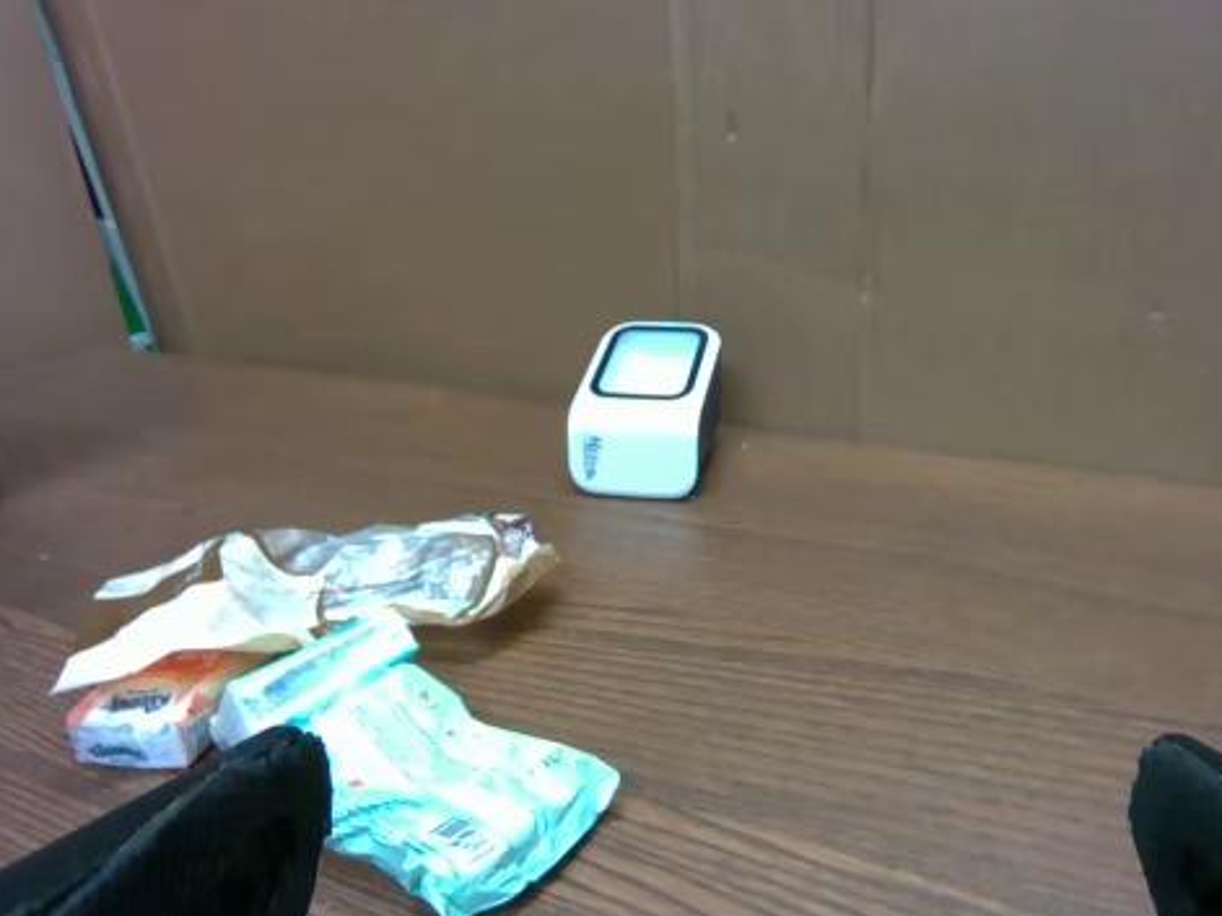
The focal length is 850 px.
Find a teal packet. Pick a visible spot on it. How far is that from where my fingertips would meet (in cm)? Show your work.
Where the fingertips would meet: at (733, 772), depth ≈ 9.5 cm
Teal packet: at (468, 800), depth ≈ 29.7 cm
Ahead = object depth - fingertip depth = 29.7 - 9.5 = 20.2 cm
Right of the fingertips ≈ -9.4 cm
Down from the fingertips ≈ 8.5 cm
Straight-line distance = √(ahead² + right² + down²) = √(20.2² + (-9.4)² + 8.5²) = 23.8 cm
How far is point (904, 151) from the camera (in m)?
0.556
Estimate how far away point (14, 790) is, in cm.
34.2
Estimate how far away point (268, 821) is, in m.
0.084
